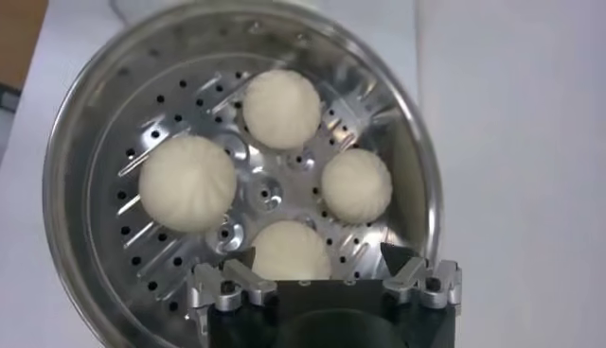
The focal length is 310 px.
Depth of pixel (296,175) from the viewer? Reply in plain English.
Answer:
Approximately 314 millimeters.
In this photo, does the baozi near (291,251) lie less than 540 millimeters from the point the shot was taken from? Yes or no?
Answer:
yes
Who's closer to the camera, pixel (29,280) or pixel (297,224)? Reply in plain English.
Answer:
I'd say pixel (297,224).
